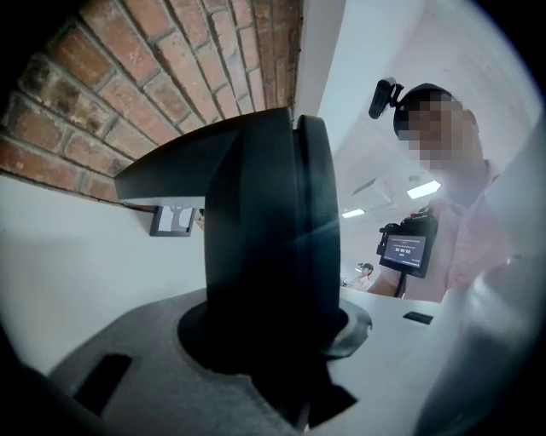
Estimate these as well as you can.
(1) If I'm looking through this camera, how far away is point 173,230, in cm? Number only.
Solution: 32.5
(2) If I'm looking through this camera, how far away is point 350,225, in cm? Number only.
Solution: 385.3
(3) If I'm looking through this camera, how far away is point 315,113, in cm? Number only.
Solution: 42.3
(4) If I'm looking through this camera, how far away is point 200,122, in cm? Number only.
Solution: 26.2
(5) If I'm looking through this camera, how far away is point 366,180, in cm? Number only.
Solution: 244.6
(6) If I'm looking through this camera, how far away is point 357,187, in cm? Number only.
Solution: 280.4
